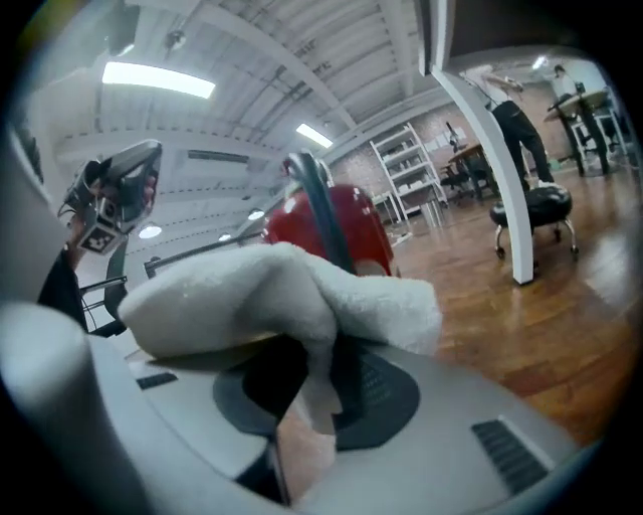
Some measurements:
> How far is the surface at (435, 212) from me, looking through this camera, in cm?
~137.4 cm
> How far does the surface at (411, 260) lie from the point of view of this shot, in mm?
~894 mm
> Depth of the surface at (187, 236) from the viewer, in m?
~5.496 m
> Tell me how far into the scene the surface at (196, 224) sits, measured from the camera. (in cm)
~474.3 cm
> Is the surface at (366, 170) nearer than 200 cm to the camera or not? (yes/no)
no
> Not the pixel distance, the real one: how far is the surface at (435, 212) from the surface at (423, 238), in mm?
~498 mm
